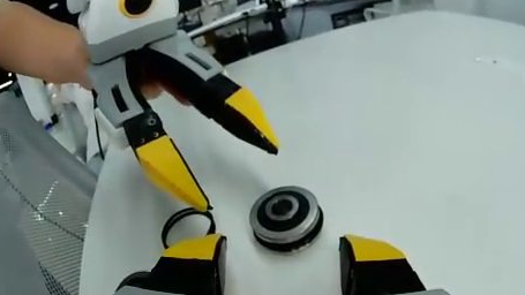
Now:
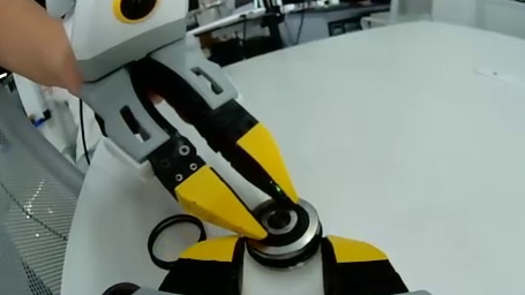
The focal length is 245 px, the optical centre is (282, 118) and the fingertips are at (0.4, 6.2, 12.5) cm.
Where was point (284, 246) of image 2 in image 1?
[286, 231]
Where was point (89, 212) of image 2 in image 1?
[104, 209]
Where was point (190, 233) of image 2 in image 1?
[201, 224]
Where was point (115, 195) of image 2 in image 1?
[130, 191]
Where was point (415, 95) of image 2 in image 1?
[418, 87]
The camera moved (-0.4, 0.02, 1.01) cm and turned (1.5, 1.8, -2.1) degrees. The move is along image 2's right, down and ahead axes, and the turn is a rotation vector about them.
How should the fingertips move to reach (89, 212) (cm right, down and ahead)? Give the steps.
Match in image 1: (104, 209)
Lens distortion: too large to triangulate
Depth ≈ 16.1 cm
Right of the camera ≈ -17.8 cm
Down from the camera ≈ 8.7 cm
From the fingertips = (right, down, depth) - fingertips = (-17.8, 8.7, 16.1) - (0.4, 6.2, 12.5) = (-18.2, 2.5, 3.6) cm
Between the fingers? no
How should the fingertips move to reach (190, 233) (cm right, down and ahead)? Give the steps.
Match in image 1: (201, 224)
Lens distortion: too large to triangulate
Depth ≈ 14.0 cm
Right of the camera ≈ -6.0 cm
Down from the camera ≈ 7.5 cm
From the fingertips = (right, down, depth) - fingertips = (-6.0, 7.5, 14.0) - (0.4, 6.2, 12.5) = (-6.4, 1.3, 1.5) cm
Between the fingers? no
